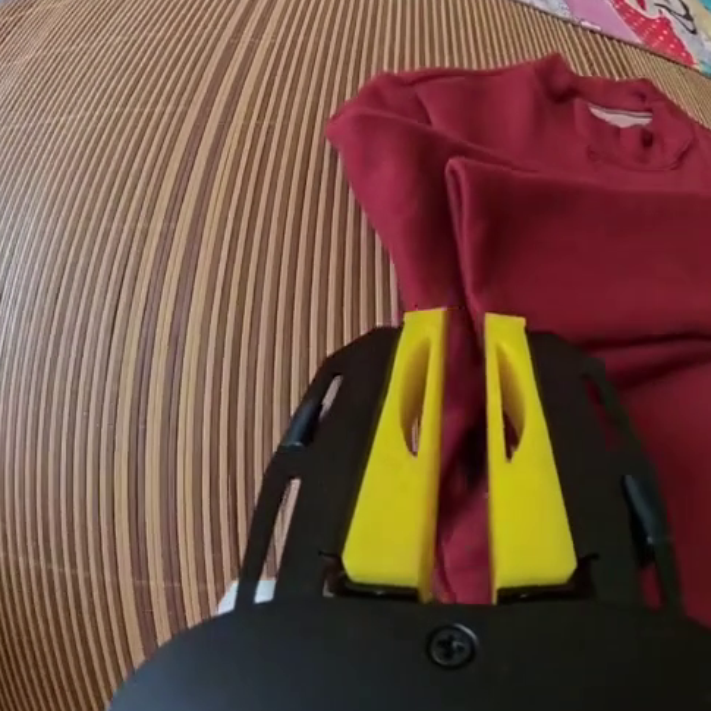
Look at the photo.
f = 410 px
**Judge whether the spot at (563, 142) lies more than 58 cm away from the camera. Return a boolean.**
False

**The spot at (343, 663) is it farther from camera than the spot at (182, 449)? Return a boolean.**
False

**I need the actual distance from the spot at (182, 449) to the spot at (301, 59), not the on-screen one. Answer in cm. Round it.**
33

